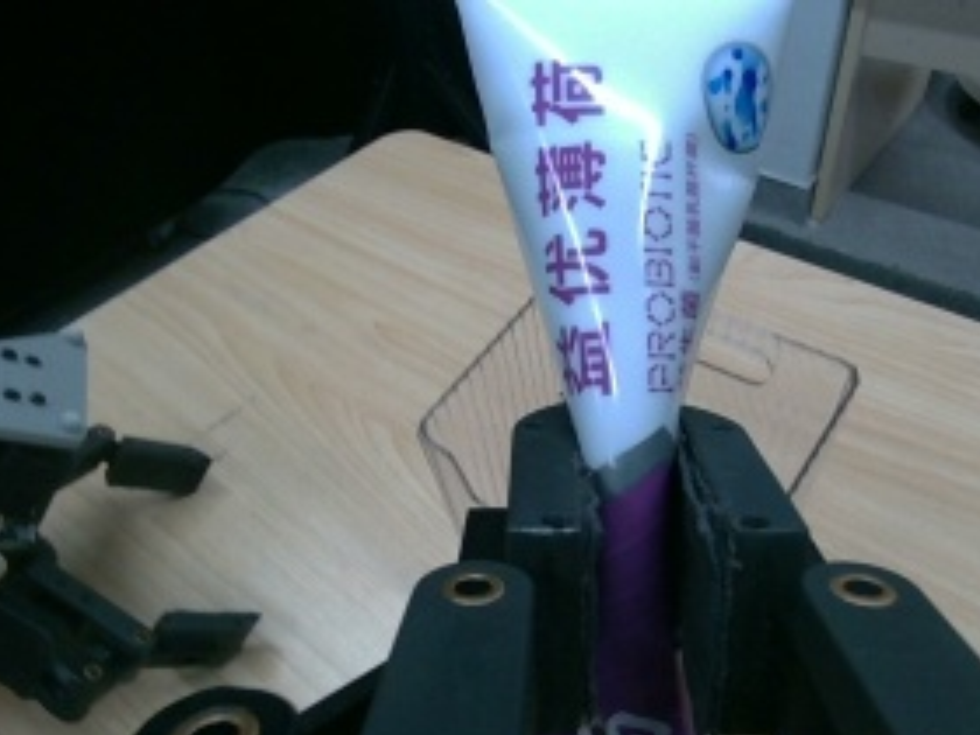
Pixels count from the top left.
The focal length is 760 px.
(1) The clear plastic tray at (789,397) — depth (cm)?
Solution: approximately 24.7 cm
